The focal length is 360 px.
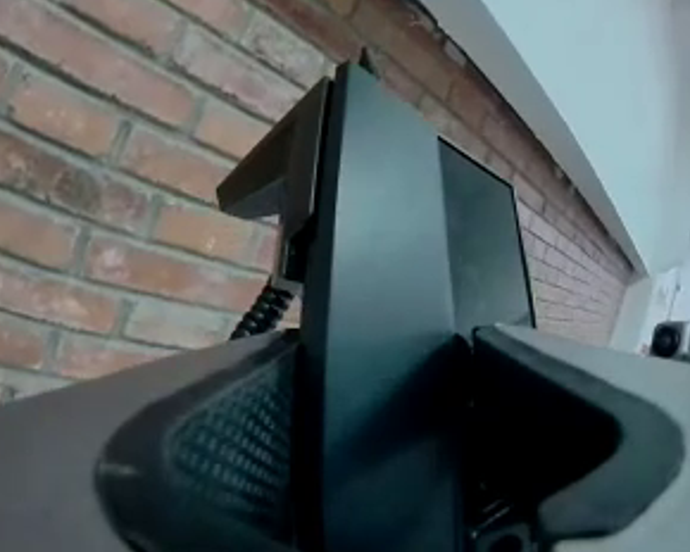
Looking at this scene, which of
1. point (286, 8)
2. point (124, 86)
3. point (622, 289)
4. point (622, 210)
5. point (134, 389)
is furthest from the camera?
point (622, 289)

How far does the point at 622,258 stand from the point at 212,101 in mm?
2483

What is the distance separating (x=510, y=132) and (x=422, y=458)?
797 millimetres

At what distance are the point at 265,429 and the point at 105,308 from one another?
1.189 ft

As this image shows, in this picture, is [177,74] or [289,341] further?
[177,74]

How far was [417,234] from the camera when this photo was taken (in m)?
0.111

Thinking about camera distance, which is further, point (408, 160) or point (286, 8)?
point (286, 8)

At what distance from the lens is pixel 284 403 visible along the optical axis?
0.345 feet

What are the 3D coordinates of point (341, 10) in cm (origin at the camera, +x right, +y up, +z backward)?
(-1.3, 34.7, -39.0)

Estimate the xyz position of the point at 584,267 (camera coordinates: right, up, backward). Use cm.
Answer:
(102.2, -1.8, -139.2)

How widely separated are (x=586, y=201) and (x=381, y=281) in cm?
129.3

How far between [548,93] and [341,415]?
0.650 meters

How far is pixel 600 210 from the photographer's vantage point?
43.67 inches

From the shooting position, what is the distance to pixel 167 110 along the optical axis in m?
0.333

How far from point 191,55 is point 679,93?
292.3cm

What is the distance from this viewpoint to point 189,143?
360 mm

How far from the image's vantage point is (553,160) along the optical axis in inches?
35.51

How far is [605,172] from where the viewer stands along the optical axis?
83.9cm

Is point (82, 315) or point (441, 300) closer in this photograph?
point (441, 300)

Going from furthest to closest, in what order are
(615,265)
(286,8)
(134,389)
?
(615,265)
(286,8)
(134,389)

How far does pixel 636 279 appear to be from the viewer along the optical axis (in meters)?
2.374

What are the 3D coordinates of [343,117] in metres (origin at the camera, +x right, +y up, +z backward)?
(-0.001, 0.047, -0.101)

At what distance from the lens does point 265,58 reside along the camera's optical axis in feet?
1.200
